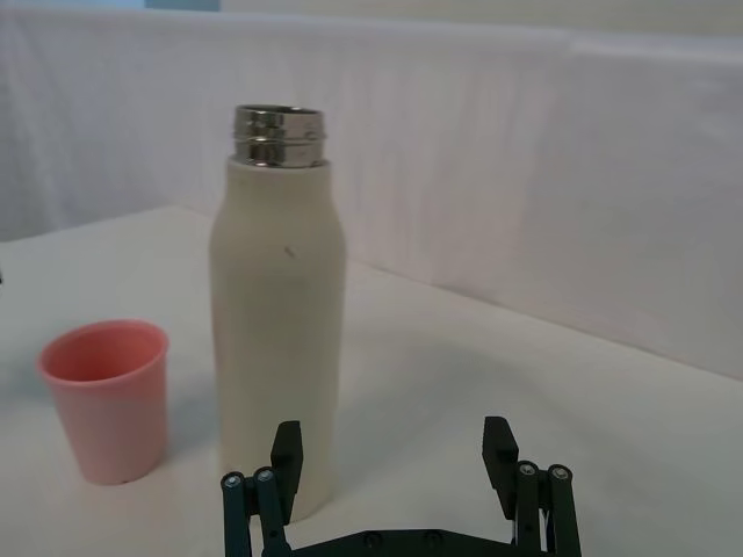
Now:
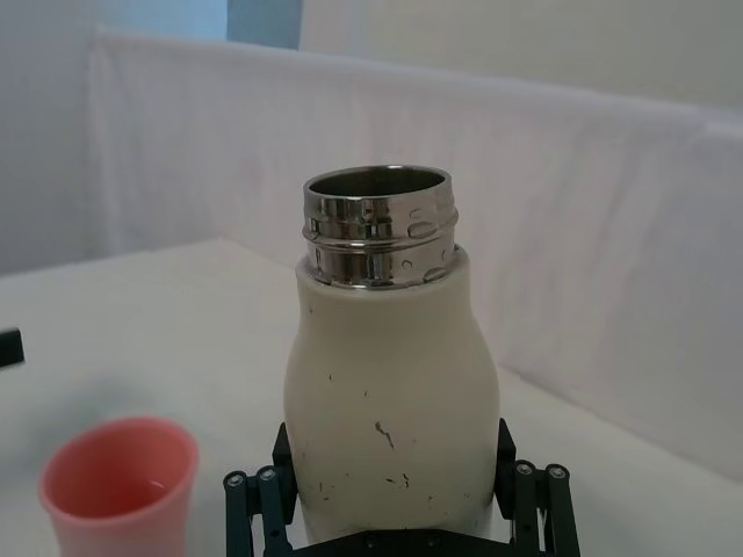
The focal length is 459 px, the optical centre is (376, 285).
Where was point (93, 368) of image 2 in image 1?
[59, 318]
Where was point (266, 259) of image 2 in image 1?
[212, 219]
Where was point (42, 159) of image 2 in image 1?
out of view
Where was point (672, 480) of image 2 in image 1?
[575, 348]
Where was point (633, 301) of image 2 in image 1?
[533, 205]
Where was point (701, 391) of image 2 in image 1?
[593, 273]
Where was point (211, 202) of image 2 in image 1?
[151, 170]
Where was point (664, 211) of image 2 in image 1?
[548, 123]
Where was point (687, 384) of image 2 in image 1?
[582, 269]
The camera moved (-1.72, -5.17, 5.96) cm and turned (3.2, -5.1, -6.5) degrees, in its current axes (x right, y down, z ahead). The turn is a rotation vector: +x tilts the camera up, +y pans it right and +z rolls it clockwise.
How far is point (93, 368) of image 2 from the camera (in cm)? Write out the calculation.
Same point in image 1: (59, 318)
Lens distortion: small
Without the rotation = (59, 318) rotated by (-3.2, 5.1, 6.5) degrees = (112, 309)
Parallax in y = 309 - 368 = -59 px
Pixels from centre = 309 - 285 = 24 px
Depth = (focal length * move down - pixels from centre * move ahead) / parallax = (459 * (-5.17) - 24 * 5.96) / (-59) = (-2373.03 - 143.04) / (-59) = -2516.07 / (-59) = 42.6 cm
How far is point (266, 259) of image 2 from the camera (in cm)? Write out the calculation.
Same point in image 1: (212, 219)
Lens distortion: small
Without the rotation = (212, 219) rotated by (-3.2, 5.1, 6.5) degrees = (264, 231)
Parallax in y = 231 - 259 = -28 px
Pixels from centre = 231 - 285 = -54 px
Depth = (focal length * move down - pixels from centre * move ahead) / parallax = (459 * (-5.17) - (-54) * 5.96) / (-28) = (-2373.03 - (-321.84)) / (-28) = -2051.19 / (-28) = 73.3 cm
